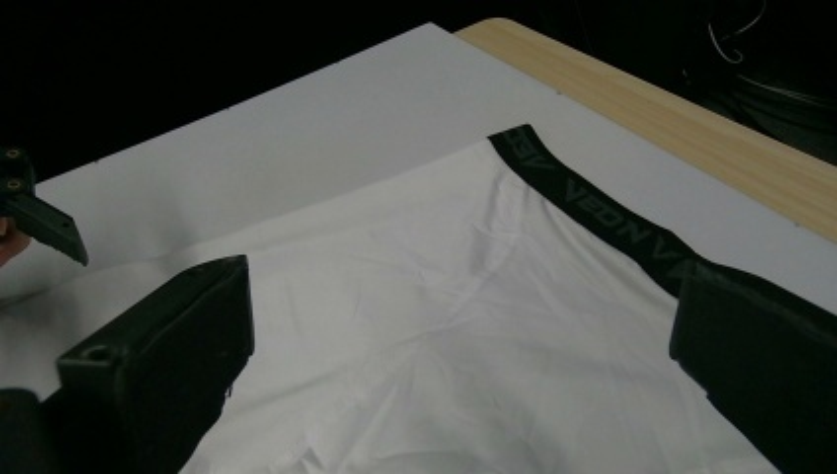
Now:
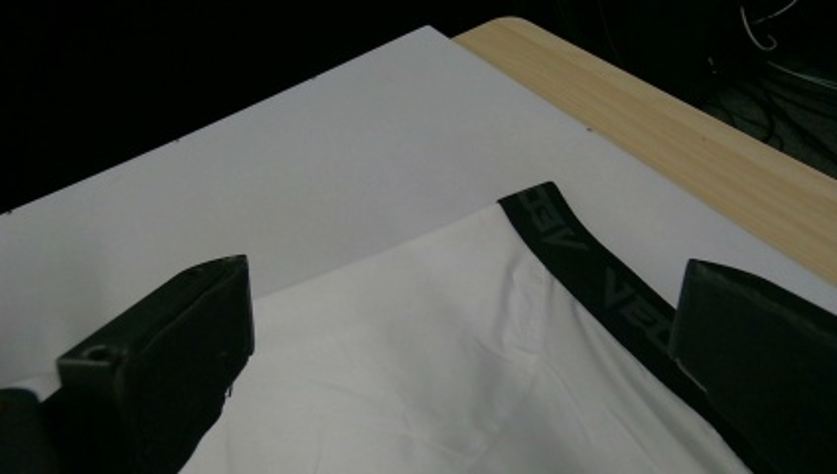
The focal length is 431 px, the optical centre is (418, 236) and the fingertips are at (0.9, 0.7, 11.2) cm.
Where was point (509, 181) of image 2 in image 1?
[495, 126]
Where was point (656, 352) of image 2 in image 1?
[601, 225]
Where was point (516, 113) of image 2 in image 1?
[501, 81]
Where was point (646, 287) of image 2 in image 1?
[596, 189]
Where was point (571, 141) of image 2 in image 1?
[544, 100]
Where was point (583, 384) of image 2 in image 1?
[549, 248]
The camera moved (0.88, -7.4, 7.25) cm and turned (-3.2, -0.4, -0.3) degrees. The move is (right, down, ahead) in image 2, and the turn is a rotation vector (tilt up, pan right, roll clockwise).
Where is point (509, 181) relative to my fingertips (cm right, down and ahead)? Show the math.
Match in image 1: (495, 126)
Lens distortion: small
Corrected for the turn = (495, 126) rotated by (3.2, 0.4, 0.3) degrees = (500, 100)
Parallax in y = 100 - 181 = -81 px
Pixels from centre = 100 - 236 = -136 px
Depth = (focal length * move down - pixels from centre * move ahead) / parallax = (431 * (-7.4) - (-136) * 7.25) / (-81) = (-3189.4 - (-986)) / (-81) = -2203.4 / (-81) = 27.2 cm
Right of the camera = (x - centre x) * depth / focal length = (509 - 418) * 27.2 / 431 = 5.7 cm
Down from the camera = (y - centre y) * depth / focal length = (181 - 236) * 27.2 / 431 = -3.5 cm
From the fingertips = (right, down, depth) - fingertips = (5.7, -3.5, 27.2) - (0.9, 0.7, 11.2) = (4.8, -4.2, 16.0) cm
Would closing now pinch that exact spot? no
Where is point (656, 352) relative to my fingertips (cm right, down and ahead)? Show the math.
Match in image 1: (601, 225)
Lens distortion: small
Corrected for the turn = (601, 225) rotated by (3.2, 0.4, 0.3) degrees = (605, 202)
Parallax in y = 202 - 352 = -150 px
Pixels from centre = 202 - 236 = -34 px
Depth = (focal length * move down - pixels from centre * move ahead) / parallax = (431 * (-7.4) - (-34) * 7.25) / (-150) = (-3189.4 - (-246.5)) / (-150) = -2942.9 / (-150) = 19.6 cm
Right of the camera = (x - centre x) * depth / focal length = (656 - 418) * 19.6 / 431 = 10.8 cm
Down from the camera = (y - centre y) * depth / focal length = (352 - 236) * 19.6 / 431 = 5.3 cm
From the fingertips = (right, down, depth) - fingertips = (10.8, 5.3, 19.6) - (0.9, 0.7, 11.2) = (9.9, 4.6, 8.4) cm
Would closing now pinch that exact spot? no
